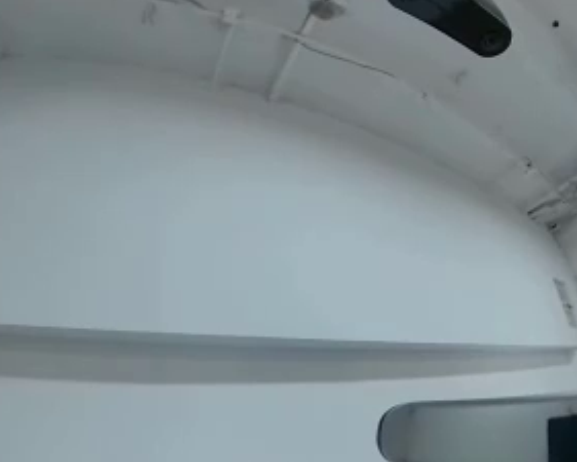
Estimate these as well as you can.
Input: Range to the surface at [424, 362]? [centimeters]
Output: 159.0
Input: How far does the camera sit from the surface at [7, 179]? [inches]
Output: 41.3
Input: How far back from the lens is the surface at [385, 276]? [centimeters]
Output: 158.0
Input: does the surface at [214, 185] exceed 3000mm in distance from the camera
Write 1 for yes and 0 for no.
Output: 0
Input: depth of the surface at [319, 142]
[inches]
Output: 79.5
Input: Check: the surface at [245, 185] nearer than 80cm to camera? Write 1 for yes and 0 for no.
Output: 0
